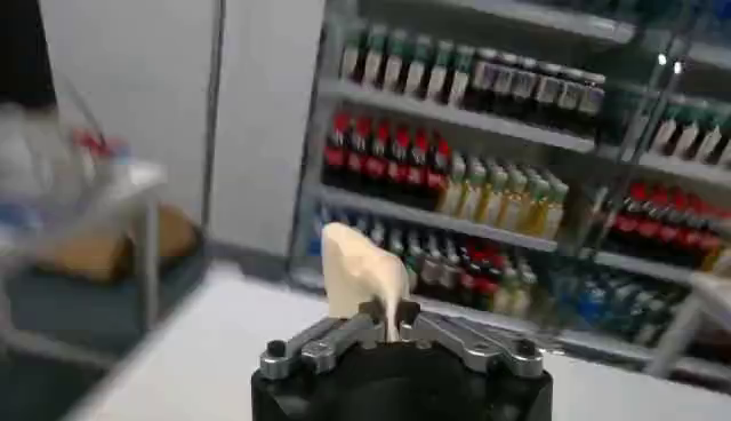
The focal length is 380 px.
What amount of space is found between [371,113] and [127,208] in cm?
96.4

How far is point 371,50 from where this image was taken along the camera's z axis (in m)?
1.216

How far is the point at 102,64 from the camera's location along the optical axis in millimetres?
1880

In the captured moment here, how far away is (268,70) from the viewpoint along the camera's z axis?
1.823 meters

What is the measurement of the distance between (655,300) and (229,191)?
1961mm

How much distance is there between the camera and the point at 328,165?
132.5cm

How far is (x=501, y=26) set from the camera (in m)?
1.397

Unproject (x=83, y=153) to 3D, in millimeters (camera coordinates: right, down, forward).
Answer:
(-613, -133, 810)

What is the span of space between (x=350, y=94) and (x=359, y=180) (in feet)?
0.961

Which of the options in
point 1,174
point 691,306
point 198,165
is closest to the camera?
point 1,174

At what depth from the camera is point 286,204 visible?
6.635 ft

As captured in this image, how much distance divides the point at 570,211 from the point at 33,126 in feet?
4.881

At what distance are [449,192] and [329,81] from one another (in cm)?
54.6

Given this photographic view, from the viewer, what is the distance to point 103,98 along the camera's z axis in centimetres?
193.0

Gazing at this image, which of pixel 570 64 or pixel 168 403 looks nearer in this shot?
pixel 168 403

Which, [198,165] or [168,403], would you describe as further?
[198,165]

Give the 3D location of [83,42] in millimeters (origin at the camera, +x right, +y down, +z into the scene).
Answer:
(-1402, -854, 1854)

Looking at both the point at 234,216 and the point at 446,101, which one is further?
the point at 234,216

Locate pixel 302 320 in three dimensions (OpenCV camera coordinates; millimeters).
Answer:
(-94, 154, 551)

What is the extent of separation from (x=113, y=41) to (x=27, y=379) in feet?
5.005

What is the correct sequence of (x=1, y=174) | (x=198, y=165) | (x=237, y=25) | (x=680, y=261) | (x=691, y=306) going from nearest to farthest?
(x=1, y=174) → (x=691, y=306) → (x=680, y=261) → (x=237, y=25) → (x=198, y=165)

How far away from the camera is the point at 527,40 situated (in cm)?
141.5

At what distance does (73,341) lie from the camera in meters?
1.378
